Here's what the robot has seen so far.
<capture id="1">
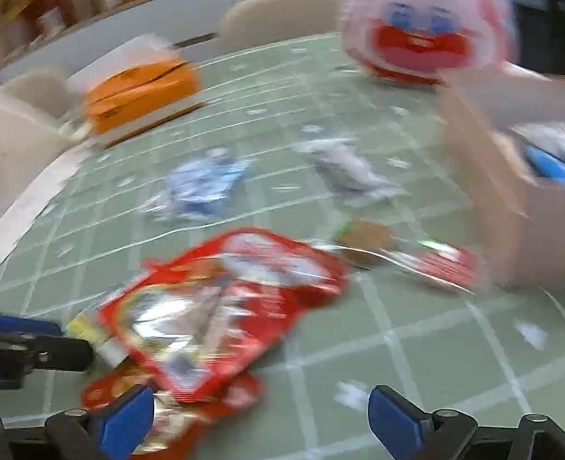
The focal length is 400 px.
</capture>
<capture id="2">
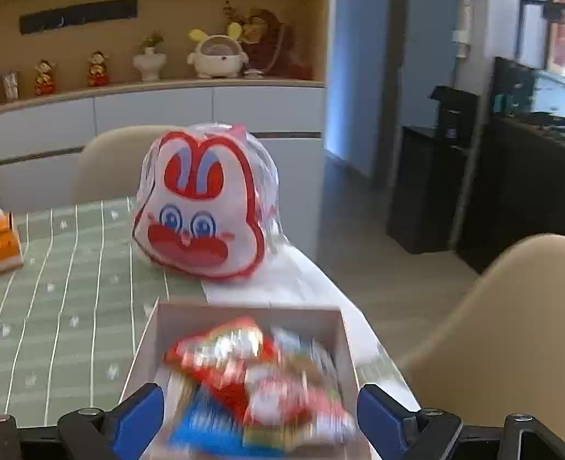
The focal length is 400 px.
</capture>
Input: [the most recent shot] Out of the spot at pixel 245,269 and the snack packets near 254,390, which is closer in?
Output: The snack packets near 254,390.
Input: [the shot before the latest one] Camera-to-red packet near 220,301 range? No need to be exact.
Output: About 21cm.
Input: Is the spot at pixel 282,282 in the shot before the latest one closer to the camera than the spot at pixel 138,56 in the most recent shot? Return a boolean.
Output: True
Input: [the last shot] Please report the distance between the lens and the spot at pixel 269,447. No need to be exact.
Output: About 28cm.
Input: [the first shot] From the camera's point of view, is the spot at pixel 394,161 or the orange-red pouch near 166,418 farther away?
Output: The spot at pixel 394,161.
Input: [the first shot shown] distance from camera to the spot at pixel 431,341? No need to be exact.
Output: About 19cm.
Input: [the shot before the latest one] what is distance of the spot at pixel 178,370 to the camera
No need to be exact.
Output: About 18cm.
